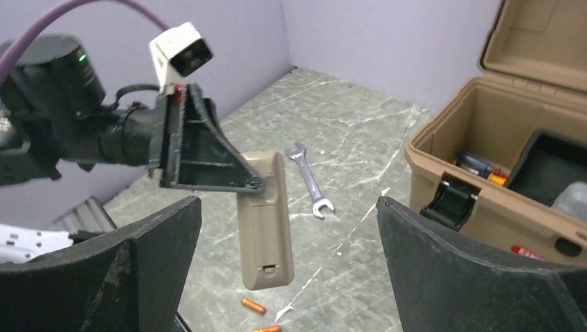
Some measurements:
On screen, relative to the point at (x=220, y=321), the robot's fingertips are higher.
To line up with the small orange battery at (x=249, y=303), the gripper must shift left.
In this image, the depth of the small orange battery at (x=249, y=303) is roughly 49.2 cm.
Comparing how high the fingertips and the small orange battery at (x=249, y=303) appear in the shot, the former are higher.
